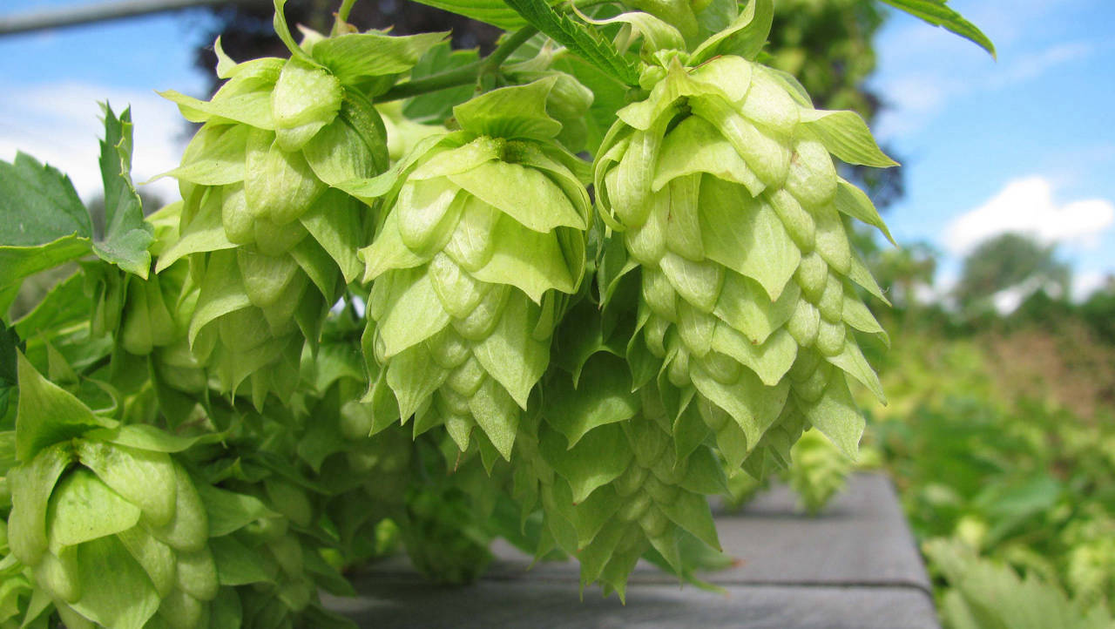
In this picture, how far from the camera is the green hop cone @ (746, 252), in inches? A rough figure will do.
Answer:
Roughly 5 inches
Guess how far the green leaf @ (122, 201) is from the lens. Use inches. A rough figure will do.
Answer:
Roughly 7 inches
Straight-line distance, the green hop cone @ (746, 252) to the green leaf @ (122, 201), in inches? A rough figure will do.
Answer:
Roughly 4 inches
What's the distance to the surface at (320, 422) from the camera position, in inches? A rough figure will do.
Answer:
Roughly 7 inches
